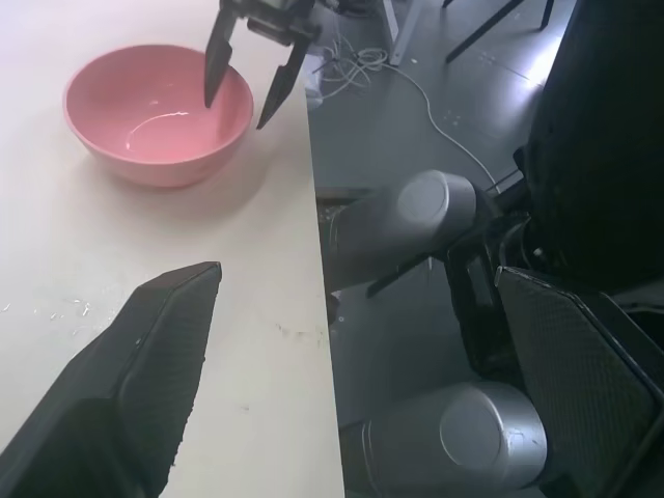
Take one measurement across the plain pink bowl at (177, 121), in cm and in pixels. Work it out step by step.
True size ≈ 13.4 cm
Endpoints: (77, 73), (233, 149)
Size in pixels = sqrt((233 - 77)^2 + (149 - 73)^2) = 174 px
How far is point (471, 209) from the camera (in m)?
0.472
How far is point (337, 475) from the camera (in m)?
0.273
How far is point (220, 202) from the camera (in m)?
0.358
